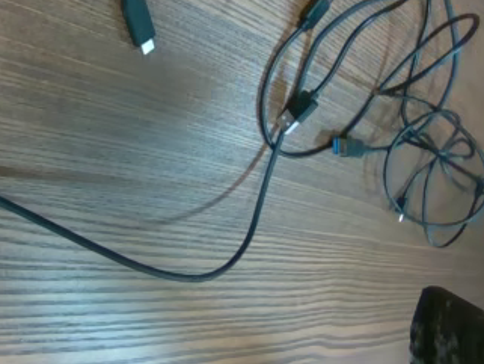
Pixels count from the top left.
<question>The small plug near x=312, y=12: still ahead of the fingertips after they advance 40 centimetres in the direction they face? Reply YES or NO.</question>
<answer>NO</answer>
<question>From the wrist cam's point of view, where is the small plug near x=312, y=12 relative to the gripper's aim, horizontally and vertically, in centimetres?</question>
<answer>Right by 7.5 centimetres / up by 0.8 centimetres</answer>
